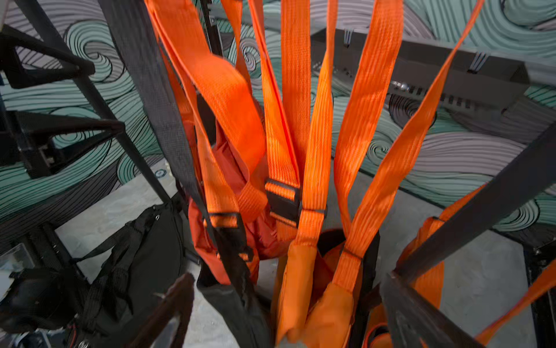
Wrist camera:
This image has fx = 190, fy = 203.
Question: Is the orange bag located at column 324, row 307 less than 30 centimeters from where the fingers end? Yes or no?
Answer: yes

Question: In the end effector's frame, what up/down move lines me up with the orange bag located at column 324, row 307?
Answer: 15.5 centimeters down

